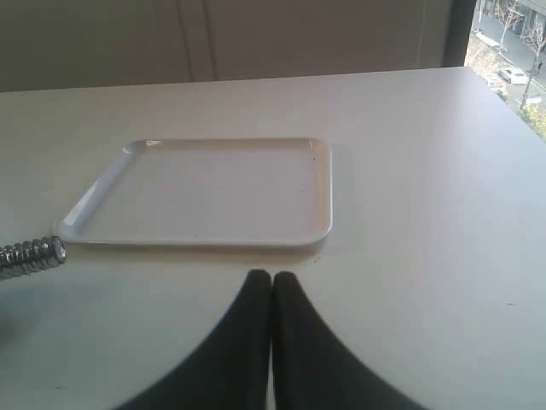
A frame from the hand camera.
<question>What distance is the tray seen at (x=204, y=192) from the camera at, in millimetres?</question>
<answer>461</answer>
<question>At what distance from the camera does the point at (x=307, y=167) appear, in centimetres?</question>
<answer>48.1</answer>
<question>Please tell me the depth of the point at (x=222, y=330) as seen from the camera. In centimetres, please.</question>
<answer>8.3</answer>
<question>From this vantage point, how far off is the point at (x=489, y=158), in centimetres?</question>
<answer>46.5</answer>
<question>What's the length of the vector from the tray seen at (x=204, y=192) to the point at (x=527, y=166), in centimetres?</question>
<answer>34.5</answer>
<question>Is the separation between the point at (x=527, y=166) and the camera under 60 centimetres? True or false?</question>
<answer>True</answer>
